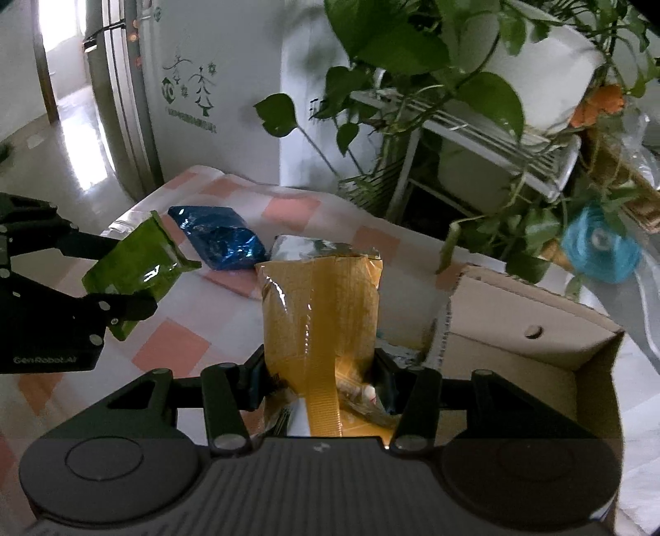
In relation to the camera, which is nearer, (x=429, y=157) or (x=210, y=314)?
(x=210, y=314)

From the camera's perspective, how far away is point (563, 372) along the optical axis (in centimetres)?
23.4

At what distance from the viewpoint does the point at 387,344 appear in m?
0.26

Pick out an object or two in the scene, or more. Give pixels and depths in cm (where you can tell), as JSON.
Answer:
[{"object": "white rack", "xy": [474, 124], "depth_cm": 26.1}, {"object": "blue packet", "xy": [219, 239], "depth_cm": 26.3}, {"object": "open cardboard box", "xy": [516, 330], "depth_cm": 23.1}, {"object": "silver packet", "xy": [314, 250]}, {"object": "tall orange-yellow snack bag", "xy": [322, 313], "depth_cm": 11.5}]

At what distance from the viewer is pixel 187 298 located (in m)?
0.28

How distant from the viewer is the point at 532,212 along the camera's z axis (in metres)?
0.23

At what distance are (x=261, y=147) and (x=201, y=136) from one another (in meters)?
0.18

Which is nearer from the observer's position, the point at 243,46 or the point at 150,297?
the point at 150,297

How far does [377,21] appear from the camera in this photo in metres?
0.16

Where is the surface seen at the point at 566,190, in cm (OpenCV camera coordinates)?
(28.5, -10.5, 25.9)

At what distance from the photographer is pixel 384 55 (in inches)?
7.04

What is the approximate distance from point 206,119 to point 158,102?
0.775ft

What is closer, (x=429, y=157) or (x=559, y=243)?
(x=559, y=243)

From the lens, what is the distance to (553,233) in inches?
8.98

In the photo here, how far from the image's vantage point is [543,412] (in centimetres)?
5.8

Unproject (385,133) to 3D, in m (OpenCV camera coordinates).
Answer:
(0.062, -0.143, 0.267)

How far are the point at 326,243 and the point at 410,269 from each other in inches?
4.01

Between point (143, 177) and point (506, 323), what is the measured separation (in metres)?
0.92
